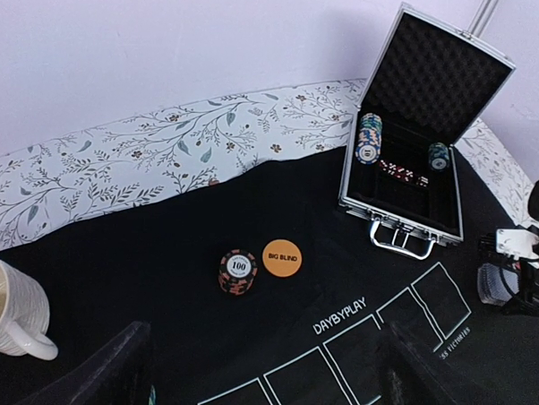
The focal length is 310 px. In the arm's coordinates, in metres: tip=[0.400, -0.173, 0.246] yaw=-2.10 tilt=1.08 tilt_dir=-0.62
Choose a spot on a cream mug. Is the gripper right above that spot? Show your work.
Cream mug: at (14, 308)
Going straight down, the gripper lands at: (228, 366)
Gap right in the picture ≈ -0.216 m
Gap up in the picture ≈ 0.015 m
Picture right, in the arm's axes = (cos(yaw), sin(yaw)) = (cos(-2.10), sin(-2.10)) = (-0.505, -0.863)
Picture up, in the arm's axes = (-sin(yaw), cos(yaw)) = (0.863, -0.505)
Move = gap right × picture right + gap up × picture up = -0.216 × (-0.505, -0.863) + 0.015 × (0.863, -0.505) = (0.122, 0.179) m
Goal = tip + move = (0.400, -0.173) + (0.122, 0.179) = (0.522, 0.006) m
Distance to move = √(0.122² + 0.179²) = 0.217 m
Lined up (within 0.02 m)? 0.217 ≥ 0.02, so no
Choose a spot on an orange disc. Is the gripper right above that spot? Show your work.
Orange disc: at (281, 254)
Going straight down, the gripper lands at: (228, 366)
Gap right in the picture ≈ 0.058 m
Gap up in the picture ≈ 0.136 m
Picture right, in the arm's axes = (cos(yaw), sin(yaw)) = (cos(-2.10), sin(-2.10)) = (-0.505, -0.863)
Picture up, in the arm's axes = (-sin(yaw), cos(yaw)) = (0.863, -0.505)
Move = gap right × picture right + gap up × picture up = 0.058 × (-0.505, -0.863) + 0.136 × (0.863, -0.505) = (0.088, -0.119) m
Goal = tip + move = (0.400, -0.173) + (0.088, -0.119) = (0.488, -0.292) m
Distance to move = √(0.088² + (-0.119)²) = 0.148 m
Lined up (within 0.02 m)? 0.148 ≥ 0.02, so no
